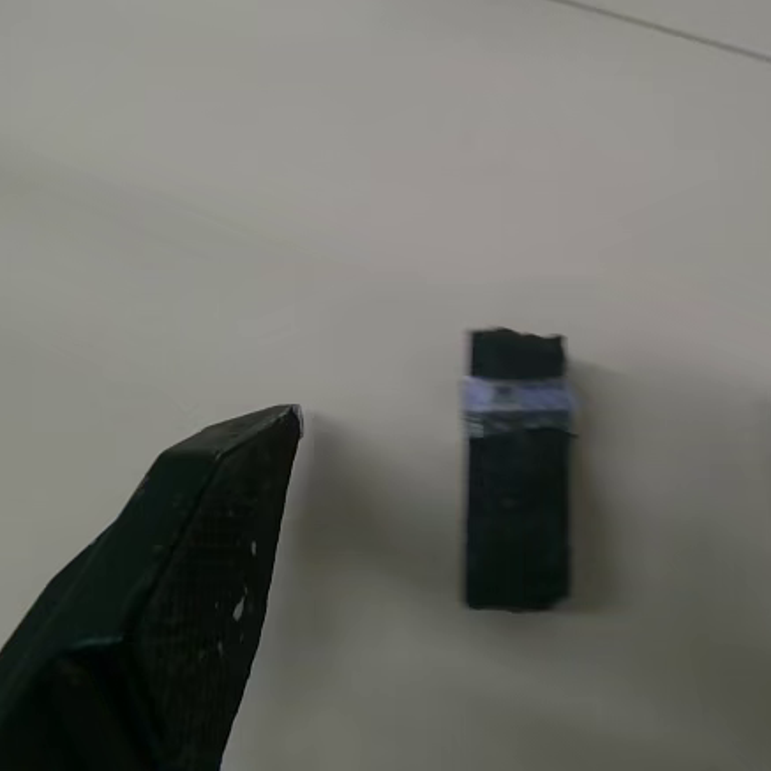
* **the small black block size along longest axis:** 3.7 cm.
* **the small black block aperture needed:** 1.4 cm.
